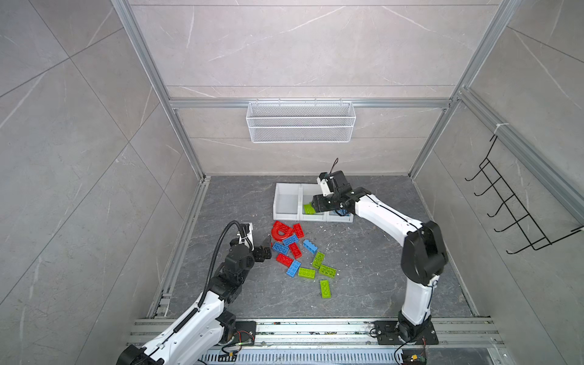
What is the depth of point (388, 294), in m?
0.840
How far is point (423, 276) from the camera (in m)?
0.504
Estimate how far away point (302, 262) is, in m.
0.910
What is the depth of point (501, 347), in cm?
73.2
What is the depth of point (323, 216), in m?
1.007
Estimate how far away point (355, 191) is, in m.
0.683
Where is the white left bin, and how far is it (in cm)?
(286, 206), 108.8 cm
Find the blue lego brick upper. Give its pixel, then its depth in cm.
(292, 239), 95.8 cm
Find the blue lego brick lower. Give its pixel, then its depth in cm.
(292, 269), 88.1 cm
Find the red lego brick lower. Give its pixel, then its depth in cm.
(284, 259), 90.1 cm
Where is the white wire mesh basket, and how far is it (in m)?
(335, 125), 0.897 m
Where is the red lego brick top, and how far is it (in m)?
(297, 227), 0.999 m
